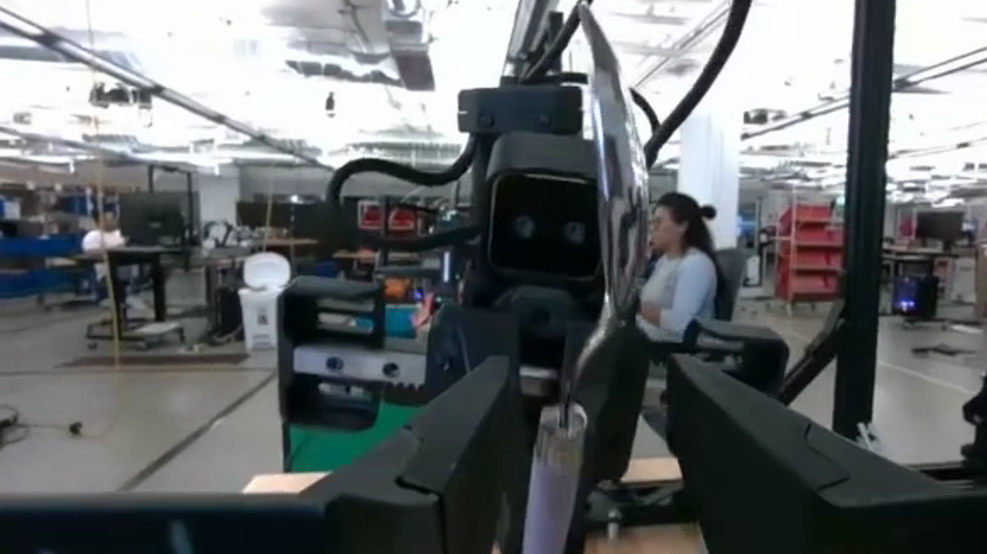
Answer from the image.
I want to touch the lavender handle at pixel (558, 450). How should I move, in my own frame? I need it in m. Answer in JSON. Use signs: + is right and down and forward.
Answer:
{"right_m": -0.007, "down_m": 0.029, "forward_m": 0.017}
